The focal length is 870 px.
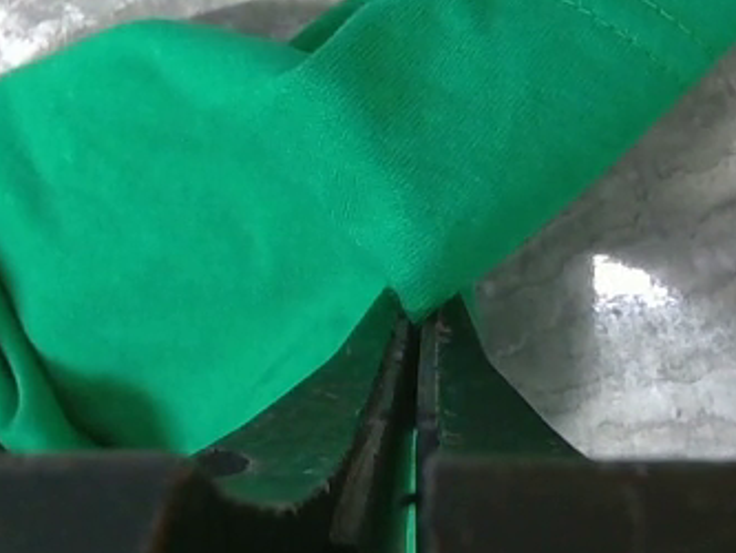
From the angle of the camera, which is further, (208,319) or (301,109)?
(208,319)

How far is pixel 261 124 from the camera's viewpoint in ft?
0.549

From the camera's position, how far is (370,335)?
11.8 cm

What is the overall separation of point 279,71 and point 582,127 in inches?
2.37

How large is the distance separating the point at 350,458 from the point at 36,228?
0.170m

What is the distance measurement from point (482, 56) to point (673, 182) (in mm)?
43

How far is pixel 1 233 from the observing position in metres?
0.231

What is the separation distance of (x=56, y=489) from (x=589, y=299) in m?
0.140

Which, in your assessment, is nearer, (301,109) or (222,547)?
(222,547)

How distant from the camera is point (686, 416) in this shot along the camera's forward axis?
16.2 centimetres

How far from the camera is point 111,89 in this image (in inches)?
7.73

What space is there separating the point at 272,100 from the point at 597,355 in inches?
3.08

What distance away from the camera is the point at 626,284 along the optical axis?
0.521ft

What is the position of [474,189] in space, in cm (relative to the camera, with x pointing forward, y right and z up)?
(13.1, 1.6, 1.3)

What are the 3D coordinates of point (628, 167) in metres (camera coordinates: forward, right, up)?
(0.150, 0.047, 0.019)

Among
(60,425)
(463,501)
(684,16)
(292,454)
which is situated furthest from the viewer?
(60,425)

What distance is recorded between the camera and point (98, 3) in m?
0.208

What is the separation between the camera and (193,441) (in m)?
0.229

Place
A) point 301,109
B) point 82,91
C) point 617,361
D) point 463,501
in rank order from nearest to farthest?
point 463,501, point 301,109, point 617,361, point 82,91

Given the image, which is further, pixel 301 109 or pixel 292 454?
pixel 301 109

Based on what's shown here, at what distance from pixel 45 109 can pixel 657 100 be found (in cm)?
14.7

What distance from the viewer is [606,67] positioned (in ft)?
0.412

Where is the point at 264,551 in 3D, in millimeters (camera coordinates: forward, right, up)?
(47, -5, -14)
